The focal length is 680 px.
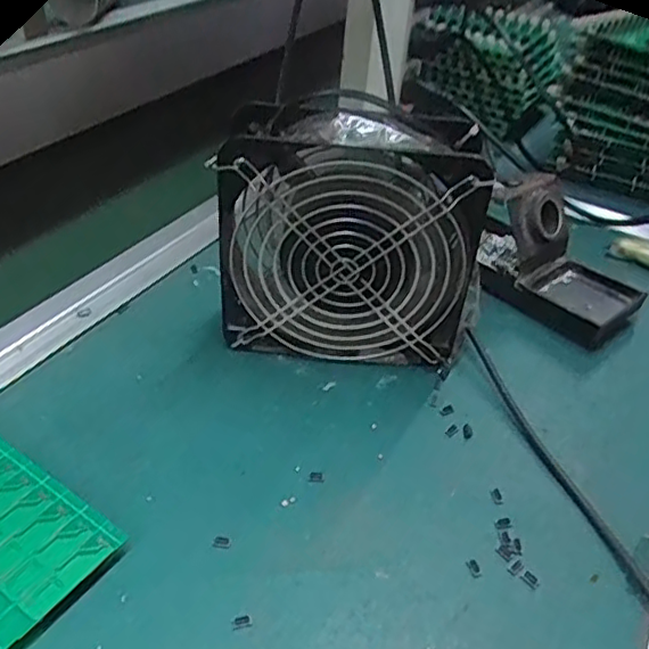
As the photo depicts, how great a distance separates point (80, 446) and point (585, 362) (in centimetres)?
33.1

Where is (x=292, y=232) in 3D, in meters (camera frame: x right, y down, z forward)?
(-0.019, -0.052, 0.387)

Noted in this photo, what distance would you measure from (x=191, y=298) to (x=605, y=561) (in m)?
0.313

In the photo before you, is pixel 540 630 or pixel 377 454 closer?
pixel 540 630

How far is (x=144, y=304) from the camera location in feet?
1.570

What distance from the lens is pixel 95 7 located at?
36.28 inches

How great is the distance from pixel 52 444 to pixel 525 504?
0.264 meters

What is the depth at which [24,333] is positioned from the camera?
44.6 centimetres

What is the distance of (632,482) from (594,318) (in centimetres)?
14.9

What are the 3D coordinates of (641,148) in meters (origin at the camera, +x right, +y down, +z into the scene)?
(0.288, -0.160, 0.615)

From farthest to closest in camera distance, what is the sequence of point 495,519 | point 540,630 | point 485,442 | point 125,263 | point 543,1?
point 543,1 > point 125,263 > point 485,442 > point 495,519 > point 540,630

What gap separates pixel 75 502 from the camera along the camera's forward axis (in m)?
0.336

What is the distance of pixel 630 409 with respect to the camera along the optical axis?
433 millimetres

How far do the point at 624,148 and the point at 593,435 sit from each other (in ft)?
1.079

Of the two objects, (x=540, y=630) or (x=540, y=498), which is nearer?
(x=540, y=630)

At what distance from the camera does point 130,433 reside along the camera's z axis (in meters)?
0.394

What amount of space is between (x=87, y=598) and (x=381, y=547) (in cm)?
14.3

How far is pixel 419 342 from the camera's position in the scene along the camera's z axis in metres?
0.431

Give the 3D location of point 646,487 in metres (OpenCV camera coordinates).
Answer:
(0.180, 0.092, 0.380)

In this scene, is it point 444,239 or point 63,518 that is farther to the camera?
point 444,239

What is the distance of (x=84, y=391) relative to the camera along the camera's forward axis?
16.50 inches

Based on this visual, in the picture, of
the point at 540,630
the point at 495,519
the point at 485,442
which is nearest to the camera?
the point at 540,630

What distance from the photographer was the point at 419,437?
0.406m
